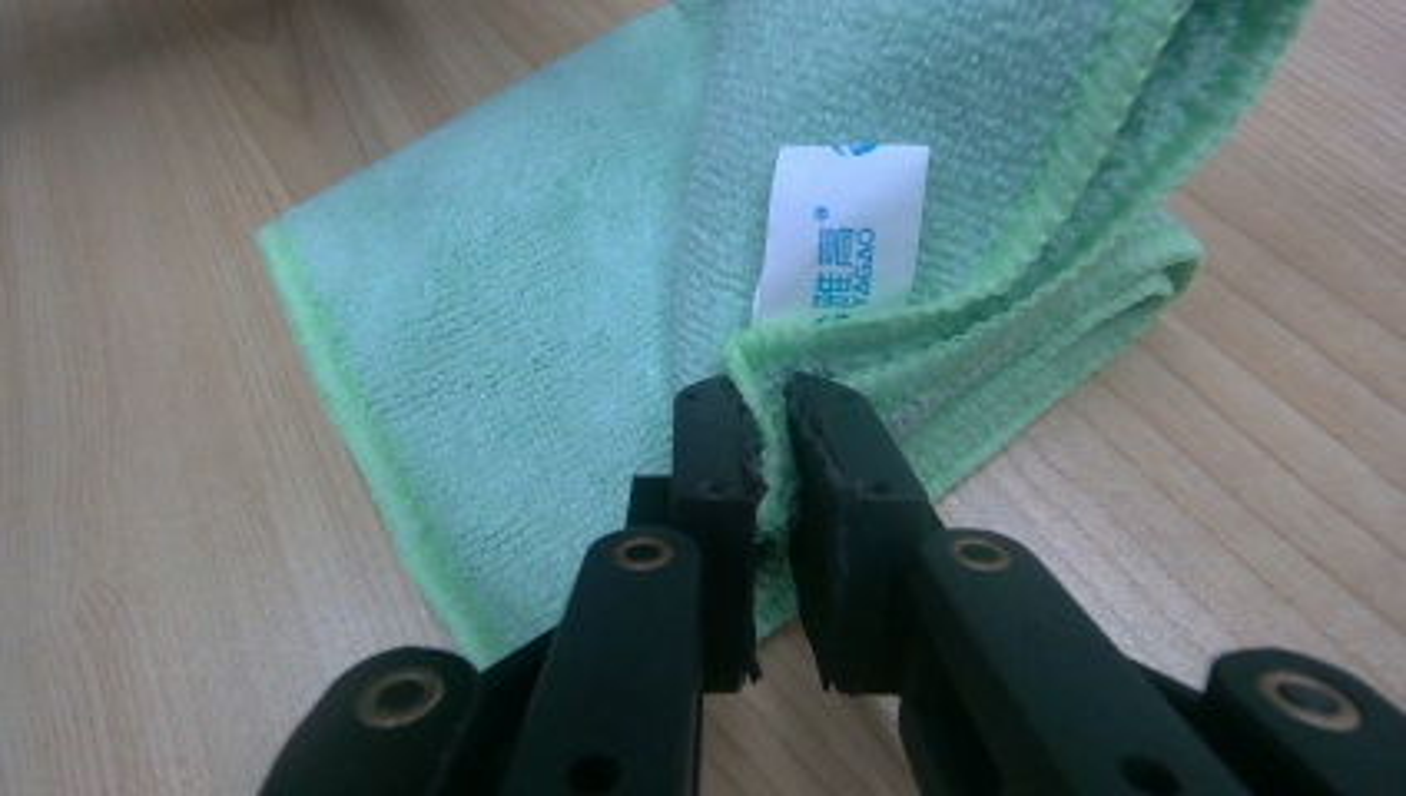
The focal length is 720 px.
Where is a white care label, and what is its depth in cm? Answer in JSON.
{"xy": [847, 190], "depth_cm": 9.3}
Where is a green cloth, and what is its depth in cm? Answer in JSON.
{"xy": [515, 276], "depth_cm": 13.7}
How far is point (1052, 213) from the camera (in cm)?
8.8
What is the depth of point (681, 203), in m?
0.135
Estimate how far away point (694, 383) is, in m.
0.099
